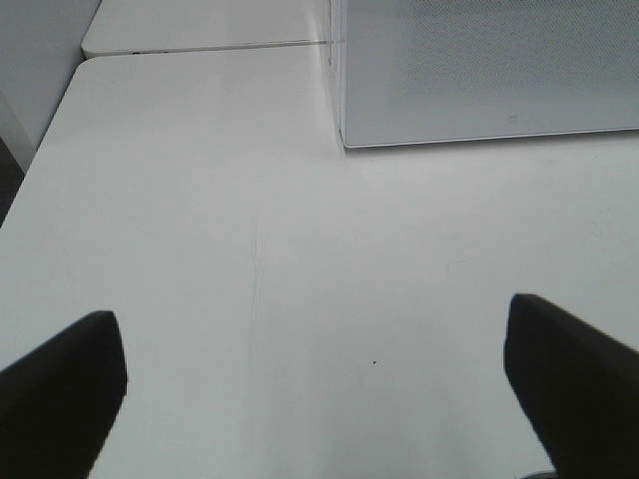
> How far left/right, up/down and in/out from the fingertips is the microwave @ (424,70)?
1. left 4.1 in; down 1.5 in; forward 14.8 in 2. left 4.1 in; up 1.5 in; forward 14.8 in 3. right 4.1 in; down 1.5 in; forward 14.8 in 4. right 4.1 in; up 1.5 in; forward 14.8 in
4. right 4.1 in; up 1.5 in; forward 14.8 in
